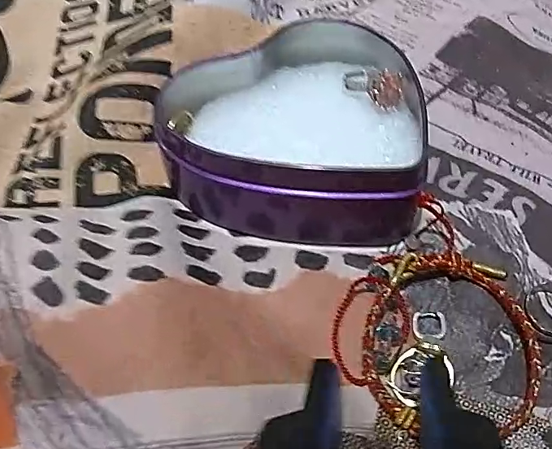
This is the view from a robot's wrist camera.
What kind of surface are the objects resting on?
They are on a surface covered with a printed, collage-like pattern of lettering and pictures.
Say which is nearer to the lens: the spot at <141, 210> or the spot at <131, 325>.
The spot at <131, 325>
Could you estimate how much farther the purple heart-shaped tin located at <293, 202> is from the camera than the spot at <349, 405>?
~2.9 centimetres
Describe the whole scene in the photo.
An open container holding soft white padding and a couple of small trinkets sits on a patterned surface. Red and gold cord jewelry with metal charms lies in front of it, at the lower right. Two dark gripper fingers reach in from the bottom edge.
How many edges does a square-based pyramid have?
Eight edges
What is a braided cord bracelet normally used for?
It is worn around the wrist as decoration.
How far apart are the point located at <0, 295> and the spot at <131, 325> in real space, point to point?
~4.2 centimetres
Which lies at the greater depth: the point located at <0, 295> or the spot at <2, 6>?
The spot at <2, 6>
